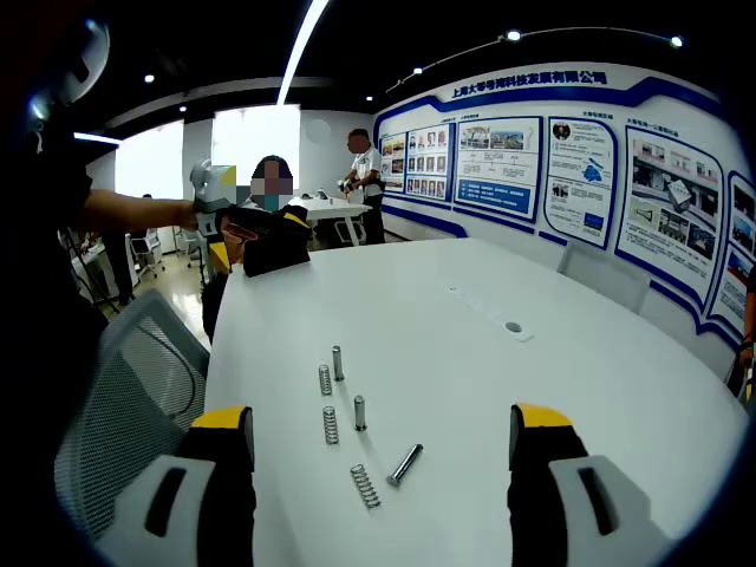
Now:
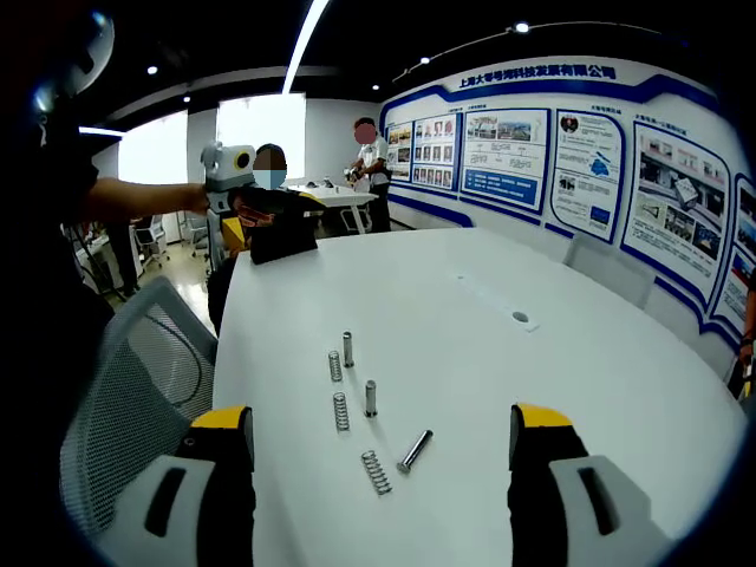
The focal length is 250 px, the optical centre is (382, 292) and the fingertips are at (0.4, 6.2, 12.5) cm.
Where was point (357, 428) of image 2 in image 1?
[346, 442]
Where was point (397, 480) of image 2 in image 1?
[387, 493]
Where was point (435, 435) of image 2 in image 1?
[425, 449]
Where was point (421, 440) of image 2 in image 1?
[411, 454]
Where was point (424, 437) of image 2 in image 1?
[414, 451]
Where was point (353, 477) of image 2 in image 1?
[343, 489]
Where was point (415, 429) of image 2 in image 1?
[405, 443]
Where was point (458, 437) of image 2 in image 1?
[452, 448]
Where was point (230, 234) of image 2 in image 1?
[216, 258]
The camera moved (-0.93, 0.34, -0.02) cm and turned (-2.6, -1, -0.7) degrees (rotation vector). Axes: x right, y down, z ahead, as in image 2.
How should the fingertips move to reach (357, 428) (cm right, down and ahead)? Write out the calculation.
Same point in image 1: (346, 442)
Lens distortion: too large to triangulate
Depth: about 26.6 cm
Right of the camera: about -3.0 cm
Down from the camera: about 16.3 cm
Offset = (right, down, depth) - fingertips = (-3.0, 16.3, 26.6) - (0.4, 6.2, 12.5) = (-3.4, 10.1, 14.1) cm
Between the fingers? no
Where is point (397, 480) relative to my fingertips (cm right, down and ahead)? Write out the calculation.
Same point in image 1: (387, 493)
Lens distortion: too large to triangulate
Depth: about 20.7 cm
Right of the camera: about 1.6 cm
Down from the camera: about 19.7 cm
Offset = (right, down, depth) - fingertips = (1.6, 19.7, 20.7) - (0.4, 6.2, 12.5) = (1.2, 13.5, 8.2) cm
Between the fingers? no
